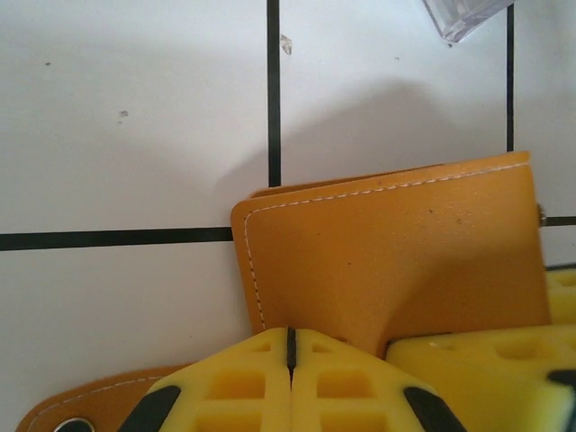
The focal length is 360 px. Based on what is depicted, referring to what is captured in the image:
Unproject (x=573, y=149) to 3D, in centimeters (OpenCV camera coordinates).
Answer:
(12.7, -3.0, 15.6)

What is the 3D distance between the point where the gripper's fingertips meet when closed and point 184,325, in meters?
0.03

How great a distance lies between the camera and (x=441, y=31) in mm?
126

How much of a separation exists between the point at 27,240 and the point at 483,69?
15.9cm

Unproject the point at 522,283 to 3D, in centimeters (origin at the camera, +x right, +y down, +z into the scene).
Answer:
(6.0, 1.7, 9.0)

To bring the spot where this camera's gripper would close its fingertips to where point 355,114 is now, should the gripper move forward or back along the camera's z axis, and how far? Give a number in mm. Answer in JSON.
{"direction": "forward", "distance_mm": 21}

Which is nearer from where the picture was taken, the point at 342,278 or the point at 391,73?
the point at 342,278

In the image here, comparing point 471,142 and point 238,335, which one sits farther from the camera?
point 471,142

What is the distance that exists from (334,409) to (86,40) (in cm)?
9.9

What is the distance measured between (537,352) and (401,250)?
0.113 ft

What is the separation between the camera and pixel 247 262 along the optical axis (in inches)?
3.69

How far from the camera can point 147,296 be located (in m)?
0.09

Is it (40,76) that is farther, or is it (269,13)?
(269,13)

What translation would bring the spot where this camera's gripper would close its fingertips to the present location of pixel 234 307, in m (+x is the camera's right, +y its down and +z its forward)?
(-0.016, -0.009, 0.009)

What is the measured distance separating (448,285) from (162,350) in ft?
0.25

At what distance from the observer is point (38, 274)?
85 mm

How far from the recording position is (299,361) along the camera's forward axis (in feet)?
0.24

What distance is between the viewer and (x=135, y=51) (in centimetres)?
9.1

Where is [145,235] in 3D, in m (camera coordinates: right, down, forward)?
(-0.037, 0.005, 0.093)

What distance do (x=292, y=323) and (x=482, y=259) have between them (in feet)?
0.17

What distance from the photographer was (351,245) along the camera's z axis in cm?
8.9

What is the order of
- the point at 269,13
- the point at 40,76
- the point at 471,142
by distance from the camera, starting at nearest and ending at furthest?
the point at 40,76, the point at 269,13, the point at 471,142

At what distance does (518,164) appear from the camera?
0.09 meters

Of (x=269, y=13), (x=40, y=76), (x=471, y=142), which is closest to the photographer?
(x=40, y=76)

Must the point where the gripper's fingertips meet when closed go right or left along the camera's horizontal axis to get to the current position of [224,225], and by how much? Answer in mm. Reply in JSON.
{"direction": "left", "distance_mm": 19}

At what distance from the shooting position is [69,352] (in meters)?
0.09

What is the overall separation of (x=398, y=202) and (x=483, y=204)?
0.02 meters
